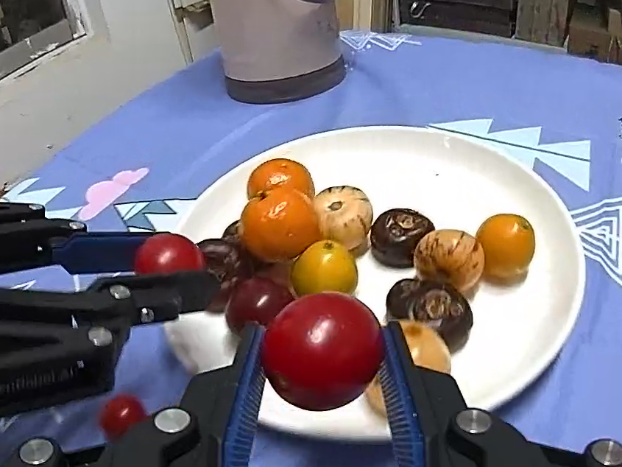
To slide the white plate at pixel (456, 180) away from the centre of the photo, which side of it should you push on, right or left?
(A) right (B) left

(B) left

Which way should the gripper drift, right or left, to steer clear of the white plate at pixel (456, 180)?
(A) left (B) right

(A) left

